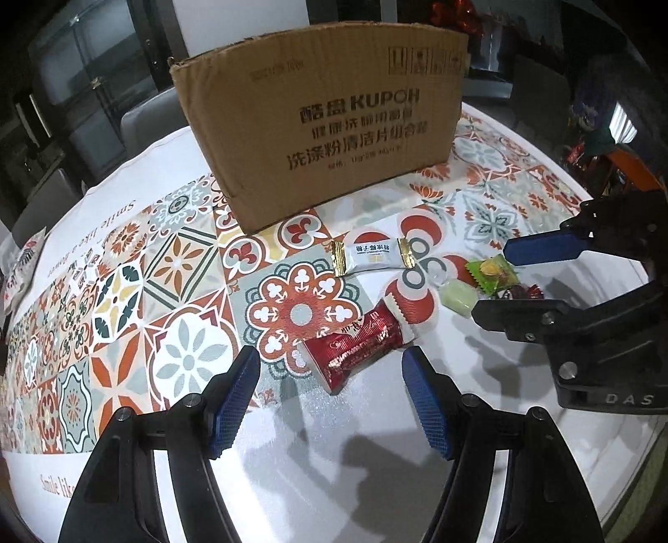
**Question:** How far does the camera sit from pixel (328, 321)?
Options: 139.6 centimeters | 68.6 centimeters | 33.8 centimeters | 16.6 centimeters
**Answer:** 16.6 centimeters

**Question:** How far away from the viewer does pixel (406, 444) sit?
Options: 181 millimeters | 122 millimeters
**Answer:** 122 millimeters

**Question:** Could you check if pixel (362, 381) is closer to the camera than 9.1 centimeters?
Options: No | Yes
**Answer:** No

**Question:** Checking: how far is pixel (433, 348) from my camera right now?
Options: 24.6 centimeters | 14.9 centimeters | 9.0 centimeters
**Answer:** 14.9 centimeters

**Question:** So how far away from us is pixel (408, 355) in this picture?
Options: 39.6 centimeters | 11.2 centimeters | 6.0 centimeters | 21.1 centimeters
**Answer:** 11.2 centimeters

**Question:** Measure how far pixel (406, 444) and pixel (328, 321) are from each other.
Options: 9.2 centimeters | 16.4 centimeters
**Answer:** 9.2 centimeters

